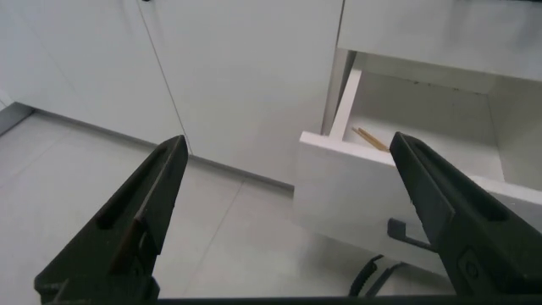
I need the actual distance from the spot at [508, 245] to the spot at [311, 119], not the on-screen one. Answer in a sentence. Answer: Between the spot at [508, 245] and the spot at [311, 119], the distance is 52.9 cm.
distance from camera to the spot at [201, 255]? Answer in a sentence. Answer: In camera coordinates, the spot at [201, 255] has a depth of 76.9 cm.
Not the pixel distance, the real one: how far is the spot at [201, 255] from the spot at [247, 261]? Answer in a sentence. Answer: A string stretched from the spot at [201, 255] to the spot at [247, 261] would measure 13.1 cm.
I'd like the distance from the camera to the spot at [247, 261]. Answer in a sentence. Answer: The distance between the lens and the spot at [247, 261] is 75.8 cm.
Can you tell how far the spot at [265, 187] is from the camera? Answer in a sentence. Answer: The depth at the spot at [265, 187] is 89.1 cm.
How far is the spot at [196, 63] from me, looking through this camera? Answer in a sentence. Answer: Measured from the camera, the spot at [196, 63] is 58.1 cm away.
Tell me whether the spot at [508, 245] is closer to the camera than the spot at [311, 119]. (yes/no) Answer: Yes.
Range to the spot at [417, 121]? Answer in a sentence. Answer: The estimated depth of the spot at [417, 121] from the camera is 59.8 cm.
